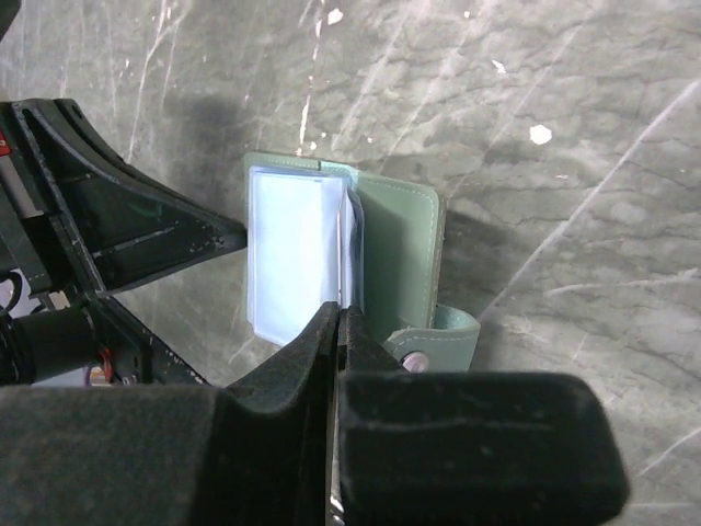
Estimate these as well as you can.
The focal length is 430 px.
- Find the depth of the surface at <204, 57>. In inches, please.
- 10 in
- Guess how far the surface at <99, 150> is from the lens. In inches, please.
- 9 in
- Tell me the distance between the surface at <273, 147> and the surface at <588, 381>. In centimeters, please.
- 19 cm
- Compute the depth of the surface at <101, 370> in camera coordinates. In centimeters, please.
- 42 cm
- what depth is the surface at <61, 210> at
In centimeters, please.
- 21 cm
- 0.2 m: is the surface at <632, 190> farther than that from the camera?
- Nope
